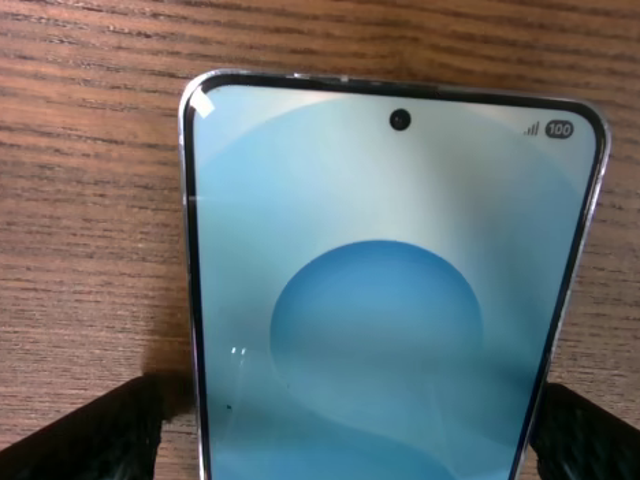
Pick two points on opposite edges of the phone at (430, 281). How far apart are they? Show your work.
Real size ≈ 7.3 cm
Opposite edges: (189, 281), (570, 281)
Size in the image = 570 - 189 = 381 px
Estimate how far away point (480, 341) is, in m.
0.088
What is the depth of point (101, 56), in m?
0.074
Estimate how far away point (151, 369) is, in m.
0.096
